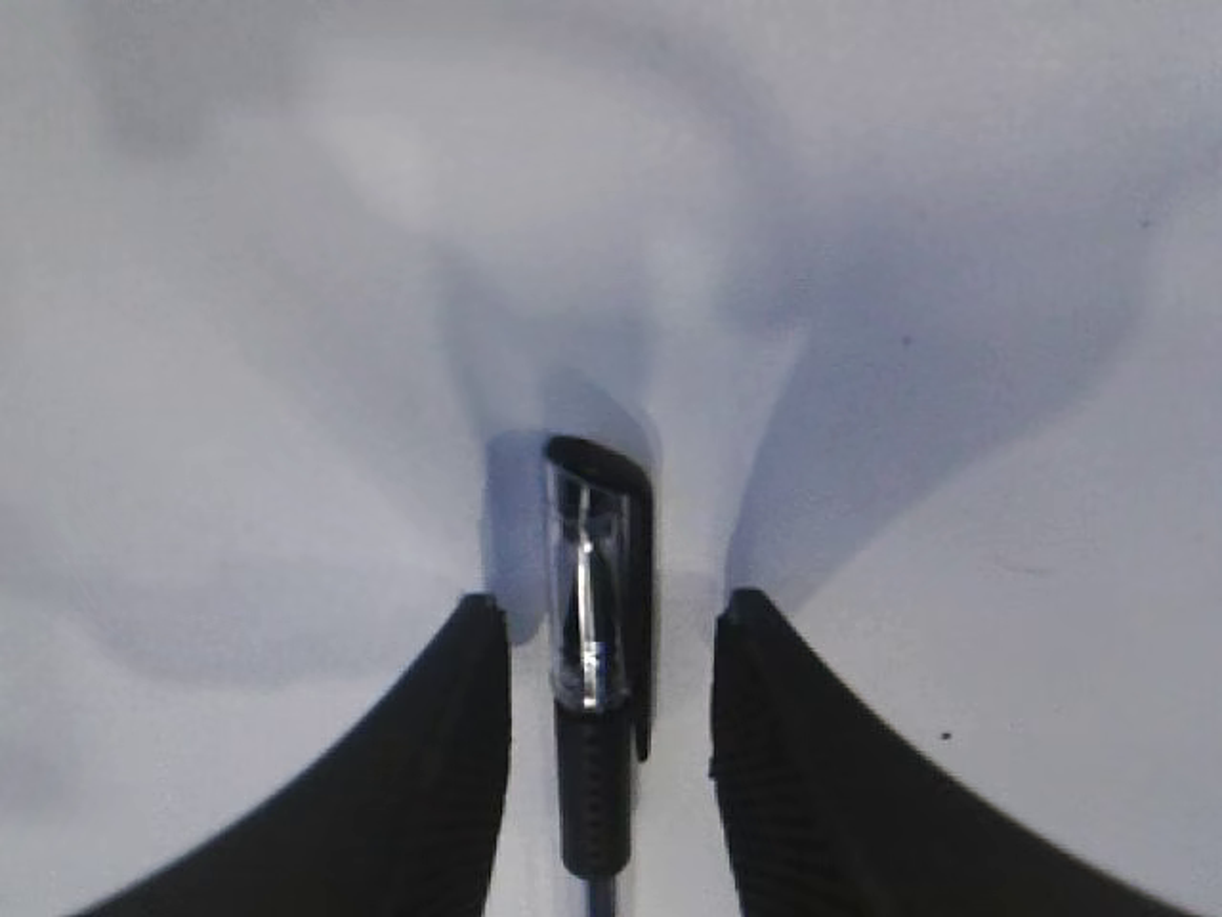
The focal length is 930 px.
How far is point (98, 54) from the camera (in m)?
0.097
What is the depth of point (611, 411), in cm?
11.3
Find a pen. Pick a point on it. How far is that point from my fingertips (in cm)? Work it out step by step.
Where the fingertips would meet: at (605, 618), depth ~ 12.1 cm
Pen: at (600, 495), depth ~ 11.0 cm
Ahead = object depth - fingertip depth = 11.0 - 12.1 = -1.1 cm
Right of the fingertips ~ -0.1 cm
Down from the fingertips ~ -1.7 cm
Total distance = sqrt(ahead**2 + right**2 + down**2) = sqrt((-1.1)**2 + (-0.1)**2 + (-1.7)**2) = 2.0 cm
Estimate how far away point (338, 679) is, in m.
0.133
